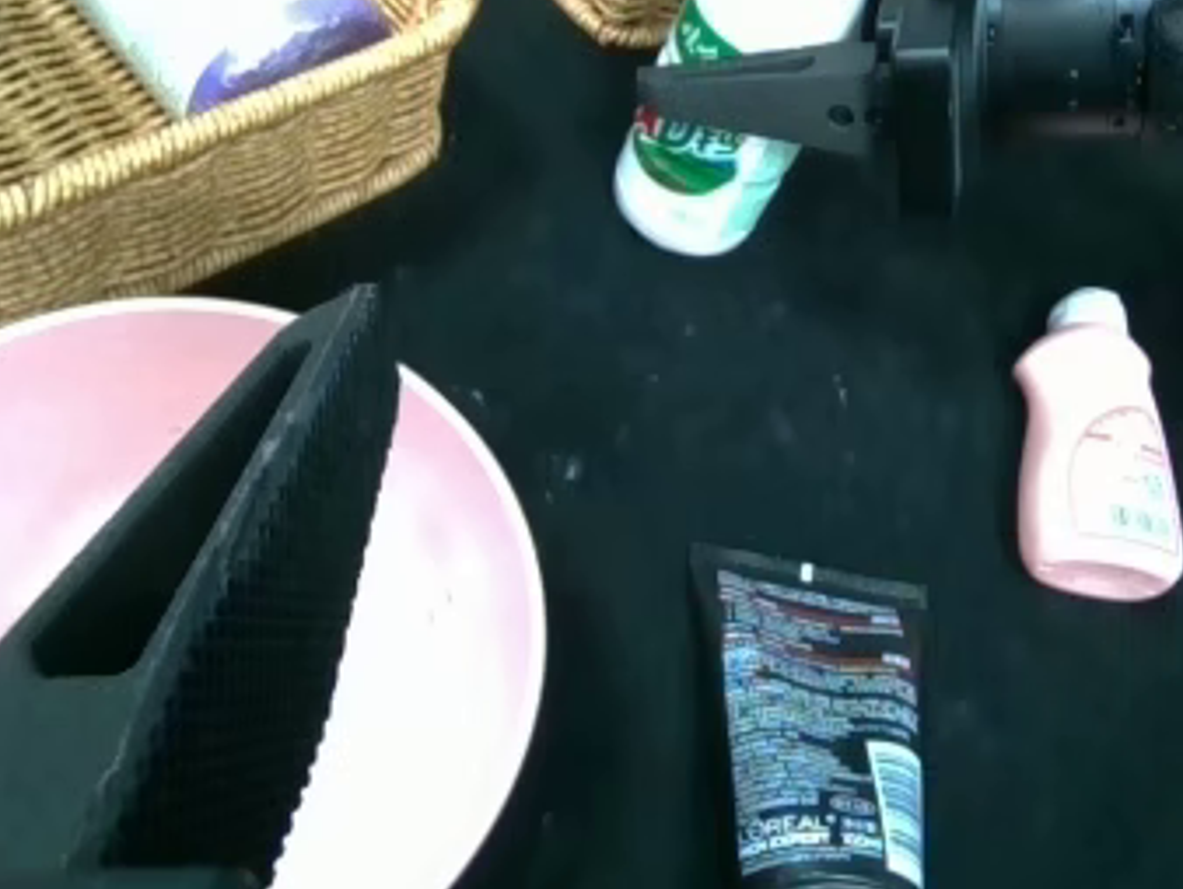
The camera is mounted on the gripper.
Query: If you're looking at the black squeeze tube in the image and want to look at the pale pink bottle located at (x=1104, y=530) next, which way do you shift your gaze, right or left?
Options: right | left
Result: right
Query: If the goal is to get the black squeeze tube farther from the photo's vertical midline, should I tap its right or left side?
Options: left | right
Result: left
